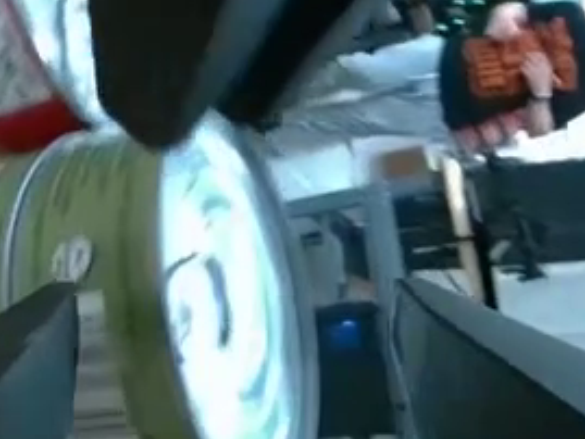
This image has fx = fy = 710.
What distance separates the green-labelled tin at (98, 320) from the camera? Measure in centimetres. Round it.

Around 12 centimetres.

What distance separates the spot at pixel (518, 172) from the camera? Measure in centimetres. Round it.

Around 345 centimetres.

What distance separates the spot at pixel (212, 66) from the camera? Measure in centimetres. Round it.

Around 7 centimetres.

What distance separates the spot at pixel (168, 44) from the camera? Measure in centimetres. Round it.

Around 7 centimetres.

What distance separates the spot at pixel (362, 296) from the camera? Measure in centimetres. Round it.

Around 317 centimetres.

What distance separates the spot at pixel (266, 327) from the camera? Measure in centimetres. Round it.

Around 16 centimetres.

